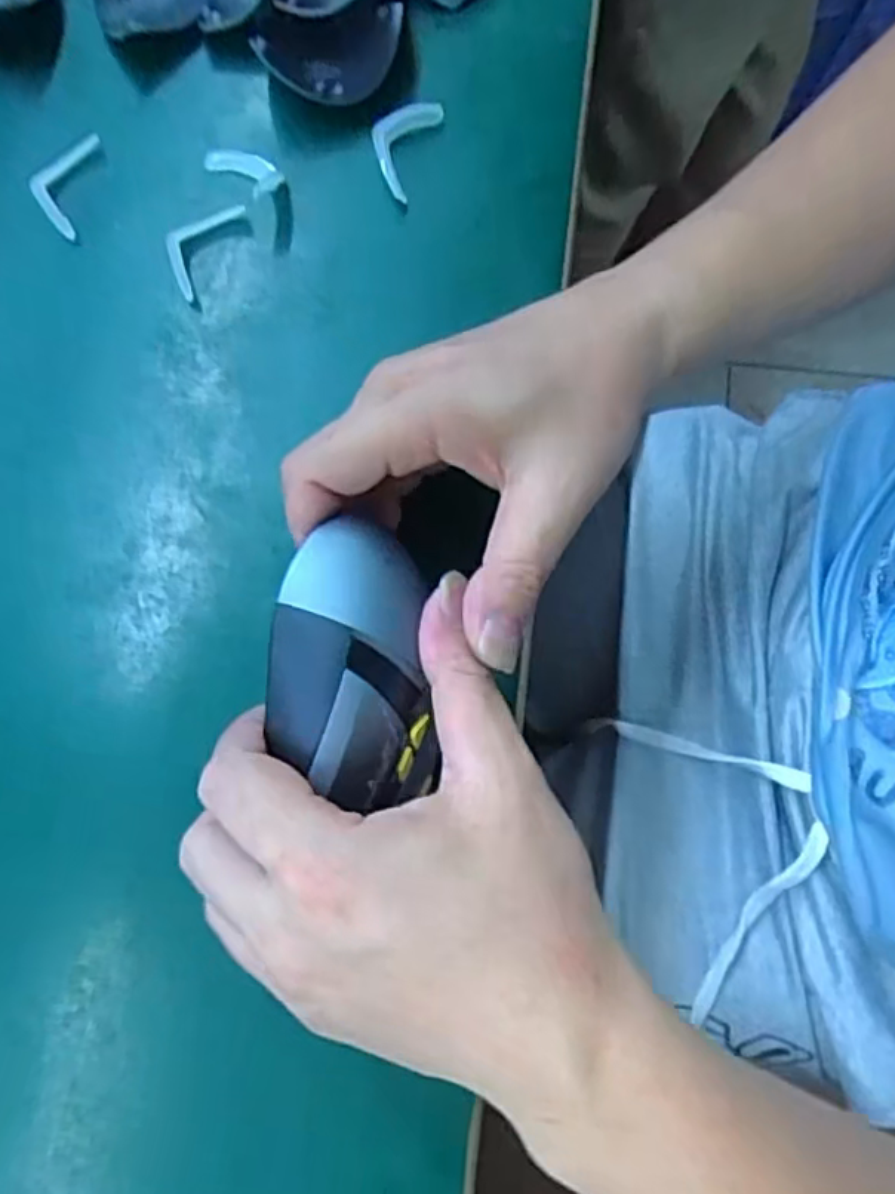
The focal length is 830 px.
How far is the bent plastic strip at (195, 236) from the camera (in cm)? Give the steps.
Endpoints: (244, 205), (190, 306)
Real size ≈ 4.8 cm
Size in pixels = sqrt((244 - 190)^2 + (306 - 205)^2) = 115 px
Distance = focal length * real size / size in pixels = 830 * 4.8 / 115 = 34.6 cm
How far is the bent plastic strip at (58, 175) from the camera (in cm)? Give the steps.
Endpoints: (93, 133), (65, 240)
Real size ≈ 4.7 cm
Size in pixels = sqrt((93 - 65)^2 + (240 - 133)^2) = 111 px
Distance = focal length * real size / size in pixels = 830 * 4.7 / 111 = 35.1 cm
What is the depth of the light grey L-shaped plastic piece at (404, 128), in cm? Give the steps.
Endpoints: (439, 103), (395, 202)
Real size ≈ 4.7 cm
Size in pixels = sqrt((439 - 395)^2 + (202 - 103)^2) = 108 px
Distance = focal length * real size / size in pixels = 830 * 4.7 / 108 = 36.1 cm
